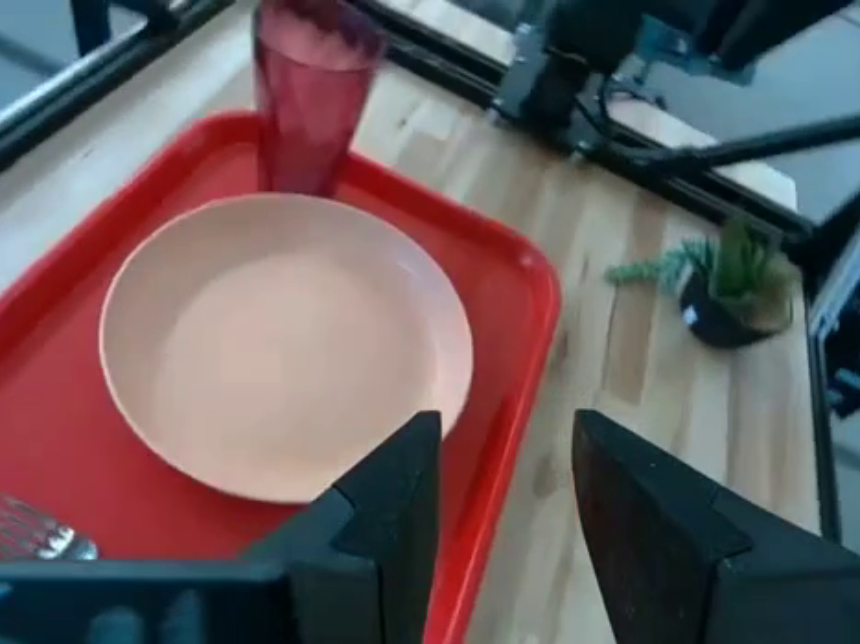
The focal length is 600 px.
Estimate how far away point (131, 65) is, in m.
0.537
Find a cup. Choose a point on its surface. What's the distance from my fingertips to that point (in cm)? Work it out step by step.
Where the fingertips would meet: at (515, 440), depth ≈ 11.0 cm
Cup: at (319, 45), depth ≈ 43.7 cm
Ahead = object depth - fingertip depth = 43.7 - 11.0 = 32.7 cm
Right of the fingertips ≈ -11.4 cm
Down from the fingertips ≈ -23.3 cm
Total distance = √(ahead² + right² + down²) = √(32.7² + (-11.4)² + (-23.3)²) = 41.7 cm
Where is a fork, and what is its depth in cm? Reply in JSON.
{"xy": [24, 534], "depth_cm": 32.8}
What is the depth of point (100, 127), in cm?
50.0
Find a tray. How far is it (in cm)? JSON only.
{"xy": [0, 422], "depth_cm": 35.6}
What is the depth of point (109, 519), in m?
0.348
